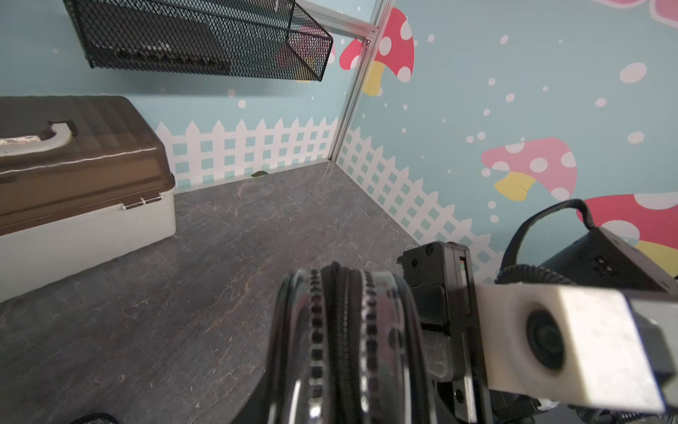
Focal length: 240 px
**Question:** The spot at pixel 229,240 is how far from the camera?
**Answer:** 55.3 cm

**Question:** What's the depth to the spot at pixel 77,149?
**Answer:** 32.2 cm

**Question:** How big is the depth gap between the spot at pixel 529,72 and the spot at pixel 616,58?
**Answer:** 8.7 cm

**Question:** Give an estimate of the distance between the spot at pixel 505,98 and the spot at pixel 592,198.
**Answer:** 27.2 cm

